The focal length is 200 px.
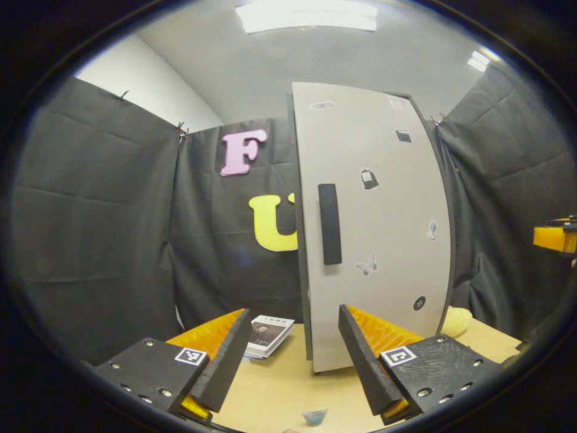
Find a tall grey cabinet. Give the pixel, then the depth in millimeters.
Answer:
(374, 222), 380 millimeters

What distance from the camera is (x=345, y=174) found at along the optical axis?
0.41 m

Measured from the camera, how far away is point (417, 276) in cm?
34.8

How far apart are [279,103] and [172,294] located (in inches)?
112.06

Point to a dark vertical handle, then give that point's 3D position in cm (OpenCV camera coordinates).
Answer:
(330, 224), at (8.4, 1.7, 38.1)

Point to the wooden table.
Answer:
(283, 391)

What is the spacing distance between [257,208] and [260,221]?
0.08 metres

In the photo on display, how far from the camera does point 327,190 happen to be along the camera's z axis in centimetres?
39.4

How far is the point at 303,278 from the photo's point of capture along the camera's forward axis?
42.1cm

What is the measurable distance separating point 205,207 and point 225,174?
0.844 feet

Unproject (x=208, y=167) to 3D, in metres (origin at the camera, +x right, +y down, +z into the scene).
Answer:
(-0.514, -0.356, 1.118)

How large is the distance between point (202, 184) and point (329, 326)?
3.562 feet

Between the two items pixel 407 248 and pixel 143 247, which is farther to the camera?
pixel 143 247

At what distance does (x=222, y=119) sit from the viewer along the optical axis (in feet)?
8.58

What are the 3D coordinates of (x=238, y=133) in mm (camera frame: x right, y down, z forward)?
(-346, -647, 1172)

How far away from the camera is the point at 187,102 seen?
1.74m

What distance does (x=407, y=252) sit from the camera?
361 millimetres

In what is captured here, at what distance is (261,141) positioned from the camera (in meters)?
1.14

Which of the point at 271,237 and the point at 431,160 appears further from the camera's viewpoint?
the point at 271,237

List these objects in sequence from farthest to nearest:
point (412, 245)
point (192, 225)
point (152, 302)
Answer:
point (192, 225) > point (152, 302) > point (412, 245)
